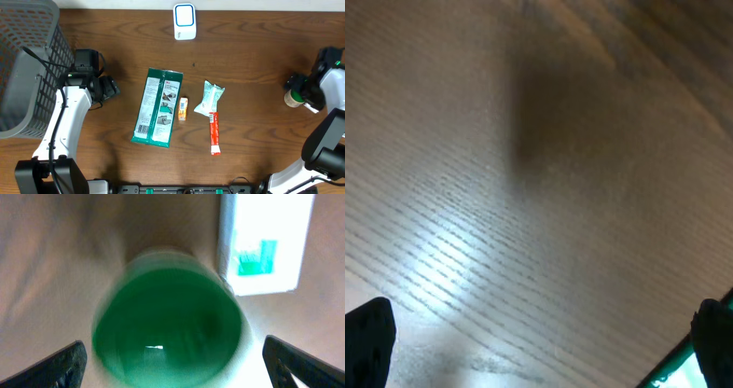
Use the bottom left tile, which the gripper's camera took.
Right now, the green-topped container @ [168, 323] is 0.028 m from the gripper tips.
